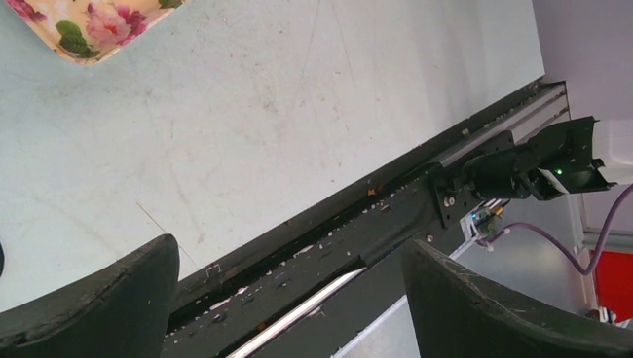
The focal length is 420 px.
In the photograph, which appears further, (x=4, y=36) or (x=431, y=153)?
(x=431, y=153)

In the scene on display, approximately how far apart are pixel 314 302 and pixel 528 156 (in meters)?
0.30

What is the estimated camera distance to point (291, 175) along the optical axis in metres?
0.41

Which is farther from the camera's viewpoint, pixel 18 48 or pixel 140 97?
pixel 140 97

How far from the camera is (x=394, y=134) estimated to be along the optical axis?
19.62 inches

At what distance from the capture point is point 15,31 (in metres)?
0.27

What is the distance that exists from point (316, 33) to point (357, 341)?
32.8 cm

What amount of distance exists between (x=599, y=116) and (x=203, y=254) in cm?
72.4

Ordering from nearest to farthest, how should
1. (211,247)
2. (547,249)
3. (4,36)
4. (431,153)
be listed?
(4,36) < (211,247) < (431,153) < (547,249)

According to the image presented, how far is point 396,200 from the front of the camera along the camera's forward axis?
0.49 meters

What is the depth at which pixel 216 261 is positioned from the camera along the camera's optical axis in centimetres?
35.7

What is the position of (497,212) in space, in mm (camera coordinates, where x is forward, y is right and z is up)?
(611, 258, -49)

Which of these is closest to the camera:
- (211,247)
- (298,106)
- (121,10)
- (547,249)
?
(121,10)

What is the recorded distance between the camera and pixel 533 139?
1.641 feet

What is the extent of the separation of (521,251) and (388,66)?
388 mm

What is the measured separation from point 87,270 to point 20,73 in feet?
0.47

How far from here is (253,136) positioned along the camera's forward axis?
381 mm

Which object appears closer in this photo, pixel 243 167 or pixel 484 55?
pixel 243 167

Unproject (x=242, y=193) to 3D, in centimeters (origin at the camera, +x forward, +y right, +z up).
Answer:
(37.3, -6.7, -1.3)

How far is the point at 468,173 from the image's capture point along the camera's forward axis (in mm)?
557

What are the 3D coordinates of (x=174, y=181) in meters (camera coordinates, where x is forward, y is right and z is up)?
(0.335, -0.115, -0.002)

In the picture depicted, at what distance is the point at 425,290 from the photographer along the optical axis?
4.87 inches

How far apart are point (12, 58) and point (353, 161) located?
312 millimetres
